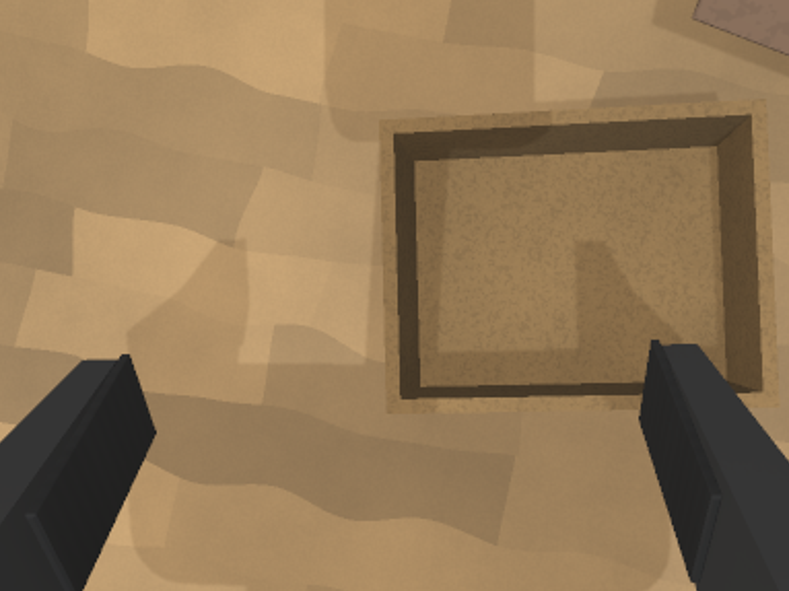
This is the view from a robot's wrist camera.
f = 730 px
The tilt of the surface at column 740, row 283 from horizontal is 90 degrees.
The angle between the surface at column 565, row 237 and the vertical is 90 degrees.
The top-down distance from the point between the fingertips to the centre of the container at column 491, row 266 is 1.5 in.
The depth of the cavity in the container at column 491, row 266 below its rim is 1.1 in.
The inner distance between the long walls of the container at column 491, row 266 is 2.2 in.
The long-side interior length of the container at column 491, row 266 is 2.9 in.
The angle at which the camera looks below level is 79 degrees.
